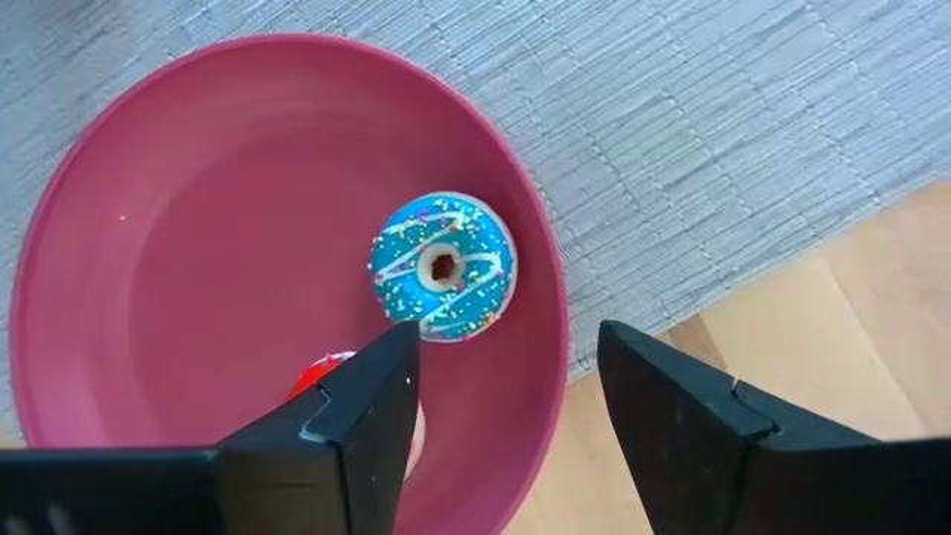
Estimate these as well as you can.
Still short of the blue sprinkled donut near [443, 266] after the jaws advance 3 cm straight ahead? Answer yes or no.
Yes

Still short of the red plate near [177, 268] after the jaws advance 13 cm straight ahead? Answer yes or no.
No

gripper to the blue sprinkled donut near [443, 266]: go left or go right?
That's left.

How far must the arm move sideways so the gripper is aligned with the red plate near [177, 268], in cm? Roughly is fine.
Around 13 cm left.

